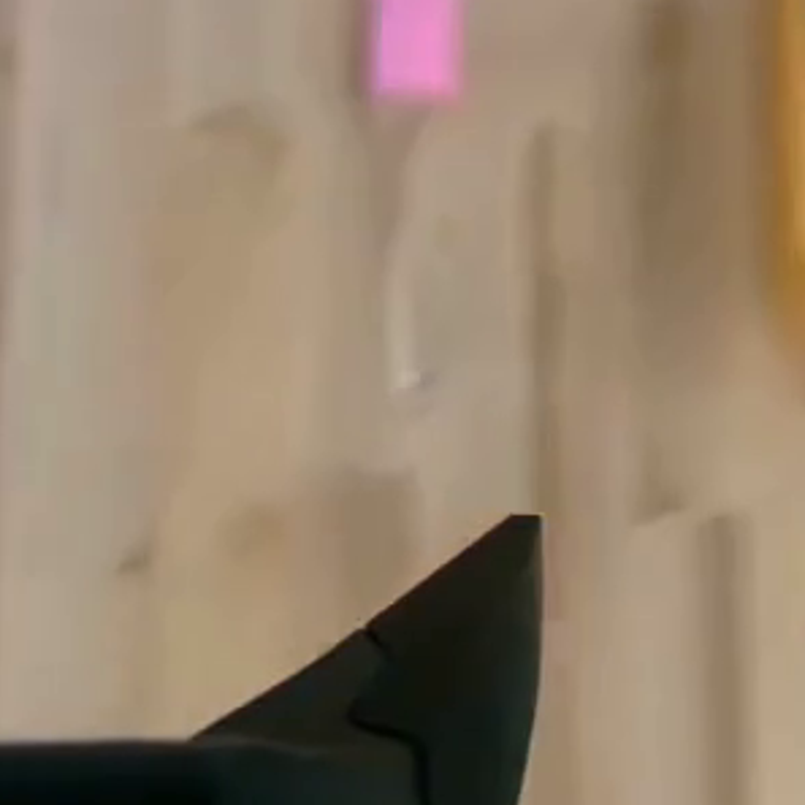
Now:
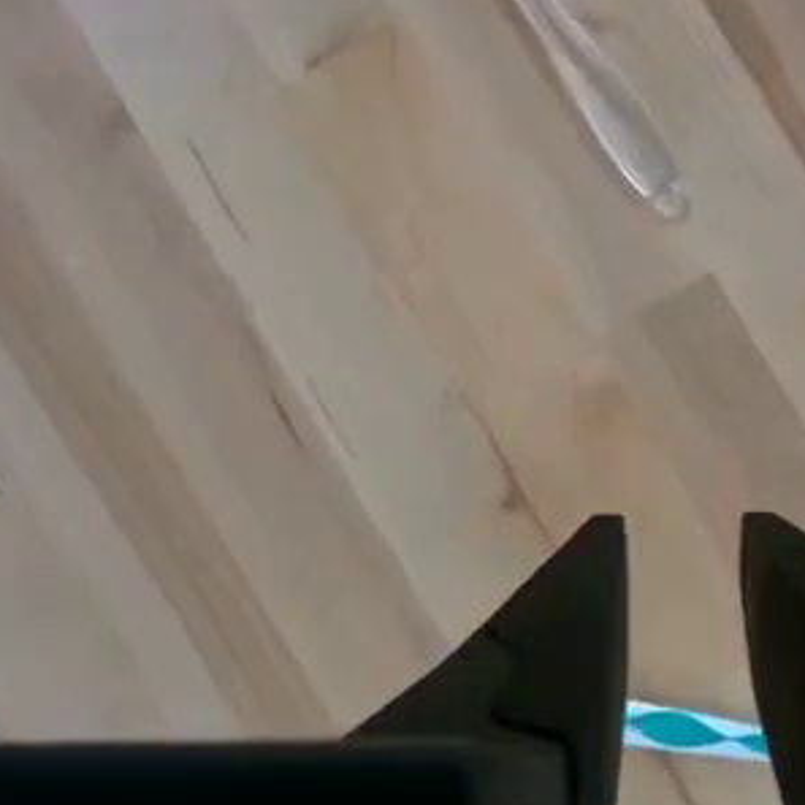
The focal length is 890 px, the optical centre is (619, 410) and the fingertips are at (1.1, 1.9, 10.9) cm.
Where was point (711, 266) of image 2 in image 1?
[416, 464]
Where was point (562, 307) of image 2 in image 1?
[280, 431]
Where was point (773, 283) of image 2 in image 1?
[458, 509]
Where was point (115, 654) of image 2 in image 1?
out of view
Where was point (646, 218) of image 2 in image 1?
[390, 401]
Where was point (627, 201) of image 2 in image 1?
[383, 381]
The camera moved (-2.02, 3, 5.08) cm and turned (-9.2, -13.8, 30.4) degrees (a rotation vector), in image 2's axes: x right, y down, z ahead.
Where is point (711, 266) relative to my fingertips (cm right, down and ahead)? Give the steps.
In image 1: (416, 464)
Lens distortion: small
With the camera's turn undone = (416, 464) rotated by (9.2, 13.8, -30.4) degrees = (642, 365)
Disparity in y = 365 − 266 = 99 px
Pixels from centre = 365 − 410 = -45 px
Depth = (focal length × move down − pixels from centre × move ahead) ÷ disparity = (890 × 3 − (-45) × 5.08) ÷ 99 = (2670 − (-228.6)) ÷ 99 = 2898.6 ÷ 99 = 29.3 cm
Right of the camera = (x − centre x) × depth ÷ focal length = (711 − 619) × 29.3 ÷ 890 = 3.0 cm
Down from the camera = (y − centre y) × depth ÷ focal length = (266 − 410) × 29.3 ÷ 890 = -4.7 cm
Offset = (right, down, depth) − fingertips = (3.0, -4.7, 29.3) − (1.1, 1.9, 10.9) = (1.9, -6.6, 18.4) cm
Between the fingers? no
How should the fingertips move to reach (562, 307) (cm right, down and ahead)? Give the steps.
In image 1: (280, 431)
Lens distortion: small
With the camera's turn undone = (280, 431) rotated by (9.2, 13.8, -30.4) degrees = (518, 402)
Disparity in y = 402 − 307 = 95 px
Pixels from centre = 402 − 410 = -8 px
Depth = (focal length × move down − pixels from centre × move ahead) ÷ disparity = (890 × 3 − (-8) × 5.08) ÷ 95 = (2670 − (-40.64)) ÷ 95 = 2710.64 ÷ 95 = 28.5 cm
Right of the camera = (x − centre x) × depth ÷ focal length = (562 − 619) × 28.5 ÷ 890 = -1.8 cm
Down from the camera = (y − centre y) × depth ÷ focal length = (307 − 410) × 28.5 ÷ 890 = -3.3 cm
Offset = (right, down, depth) − fingertips = (-1.8, -3.3, 28.5) − (1.1, 1.9, 10.9) = (-2.9, -5.2, 17.6) cm
Between the fingers? no
